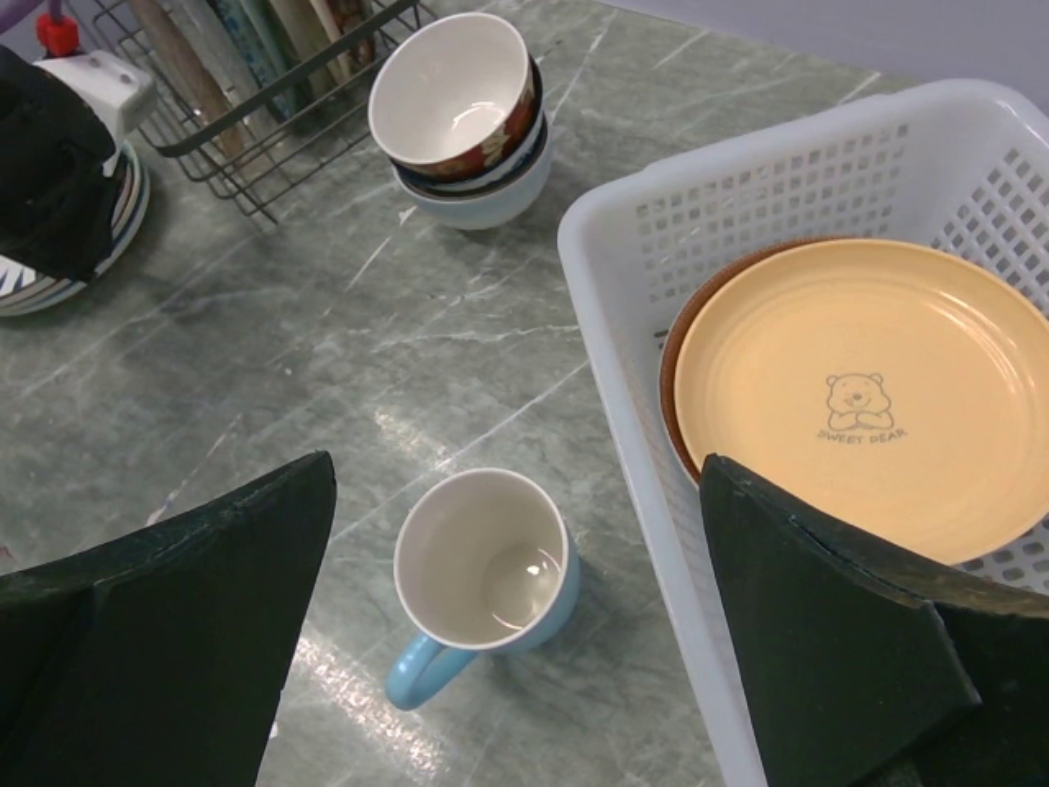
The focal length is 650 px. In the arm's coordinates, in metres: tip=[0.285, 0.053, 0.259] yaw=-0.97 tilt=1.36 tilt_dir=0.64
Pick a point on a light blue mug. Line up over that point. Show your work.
Light blue mug: pixel (485, 558)
Where the gripper would land: (614, 621)
Offset right in the picture ≈ -0.069 m
Offset up in the picture ≈ 0.033 m
Picture right, in the arm's axes = (cos(yaw), sin(yaw)) = (cos(-0.97), sin(-0.97)) = (0.565, -0.825)
Picture up, in the arm's axes = (-sin(yaw), cos(yaw)) = (0.825, 0.565)
Move = offset right · picture right + offset up · picture up = -0.069 · (0.565, -0.825) + 0.033 · (0.825, 0.565) = (-0.012, 0.076) m
Goal = tip + move = (0.285, 0.053) + (-0.012, 0.076) = (0.273, 0.129) m
Distance to move = √((-0.012)² + 0.076²) = 0.077 m
Lined up before moving (within 0.02 m)? 0.077 ≥ 0.02, so no
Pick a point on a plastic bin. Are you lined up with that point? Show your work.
Plastic bin: pixel (938, 164)
Where the gripper would land: (614, 621)
Offset right in the picture ≈ 0.211 m
Offset up in the picture ≈ 0.240 m
Picture right, in the arm's axes = (cos(yaw), sin(yaw)) = (cos(-0.97), sin(-0.97)) = (0.565, -0.825)
Picture up, in the arm's axes = (-sin(yaw), cos(yaw)) = (0.825, 0.565)
Move = offset right · picture right + offset up · picture up = 0.211 · (0.565, -0.825) + 0.240 · (0.825, 0.565) = (0.317, -0.038) m
Goal = tip + move = (0.285, 0.053) + (0.317, -0.038) = (0.602, 0.015) m
Distance to move = √(0.317² + (-0.038)²) = 0.319 m
Lined up (within 0.02 m)? 0.319 ≥ 0.02, so no
